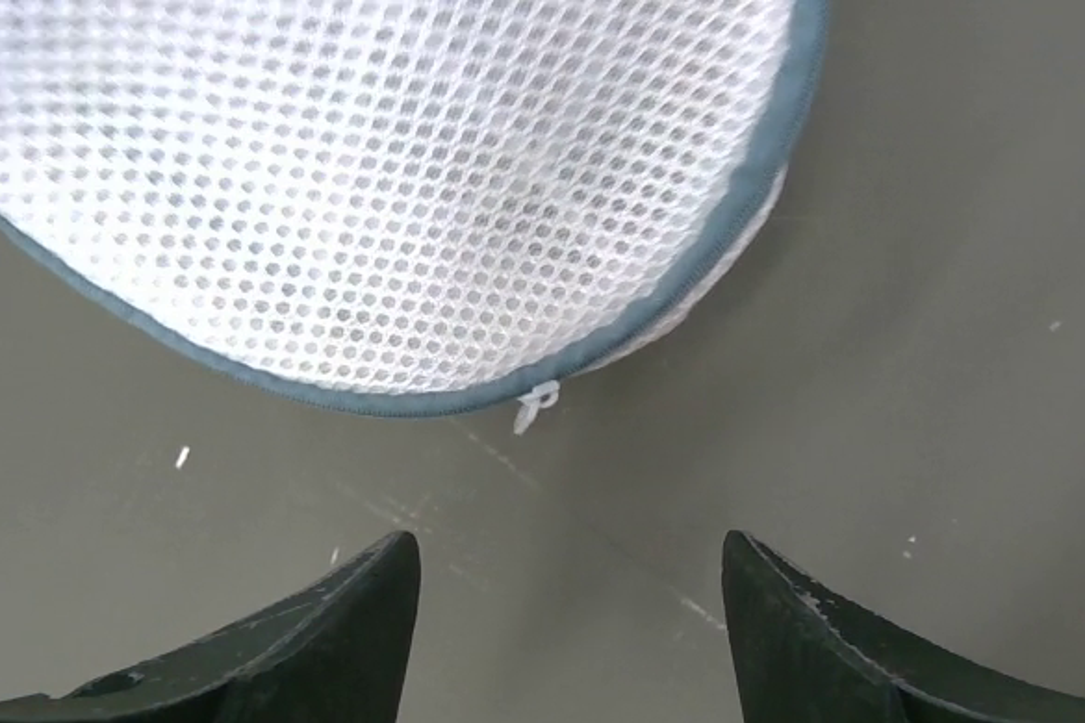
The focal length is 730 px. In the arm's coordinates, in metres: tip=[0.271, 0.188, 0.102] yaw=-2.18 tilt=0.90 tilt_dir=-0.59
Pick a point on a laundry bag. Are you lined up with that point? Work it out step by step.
Laundry bag: pixel (408, 208)
Going straight down, the gripper lands at: (579, 520)
Gap right in the picture: about -0.032 m
Gap up in the picture: about 0.068 m
Picture right, in the arm's axes = (cos(yaw), sin(yaw)) = (cos(-2.18), sin(-2.18)) = (-0.572, -0.820)
Picture up, in the arm's axes = (-sin(yaw), cos(yaw)) = (0.820, -0.572)
Move = gap right * picture right + gap up * picture up = -0.032 * (-0.572, -0.820) + 0.068 * (0.820, -0.572) = (0.074, -0.013) m
Goal = tip + move = (0.271, 0.188) + (0.074, -0.013) = (0.345, 0.175) m
Distance to move = sqrt(0.074^2 + (-0.013)^2) = 0.075 m
Lined up (within 0.02 m)? 0.075 >= 0.02, so no
